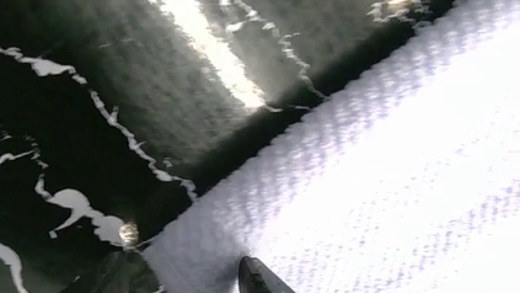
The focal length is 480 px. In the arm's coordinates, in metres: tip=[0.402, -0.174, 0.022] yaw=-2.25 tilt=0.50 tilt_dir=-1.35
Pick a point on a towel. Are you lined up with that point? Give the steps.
Towel: pixel (416, 207)
Where the gripper would land: (179, 260)
Offset right in the image: about 0.088 m
Offset up in the image: about 0.008 m
Image right, in the arm's axes = (cos(yaw), sin(yaw)) = (cos(-2.25), sin(-2.25)) = (-0.628, -0.778)
Image up, in the arm's axes = (-sin(yaw), cos(yaw)) = (0.778, -0.628)
Move = offset right * image right + offset up * image up = 0.088 * (-0.628, -0.778) + 0.008 * (0.778, -0.628) = (-0.049, -0.073) m
New position = tip + move = (0.402, -0.174) + (-0.049, -0.073) = (0.353, -0.247) m
Length of the move = sqrt((-0.049)^2 + (-0.073)^2) = 0.088 m
Lined up (within 0.02 m)? 0.088 >= 0.02, so no
